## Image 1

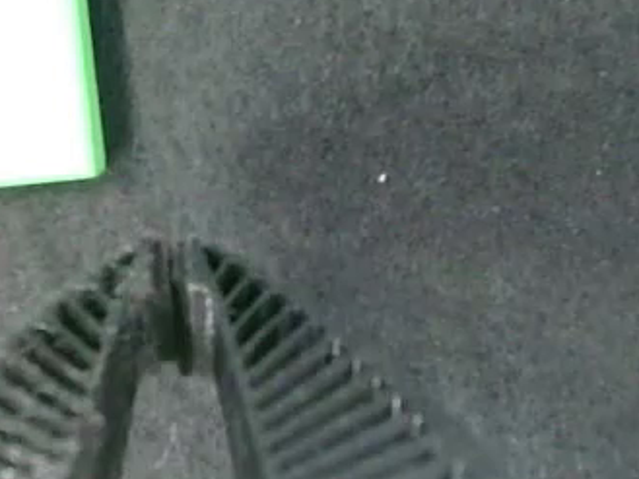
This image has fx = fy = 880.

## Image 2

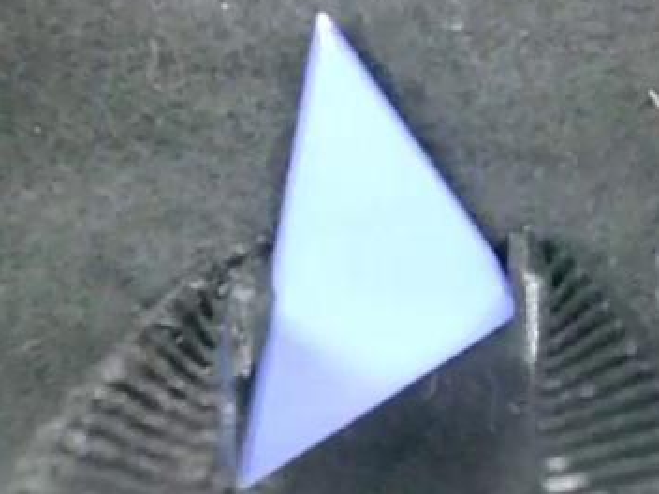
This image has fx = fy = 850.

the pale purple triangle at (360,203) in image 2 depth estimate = 11 cm
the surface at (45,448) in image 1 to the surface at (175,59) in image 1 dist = 7 cm
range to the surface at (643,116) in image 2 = 12 cm
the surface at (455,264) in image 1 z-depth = 14 cm
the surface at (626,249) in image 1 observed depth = 14 cm
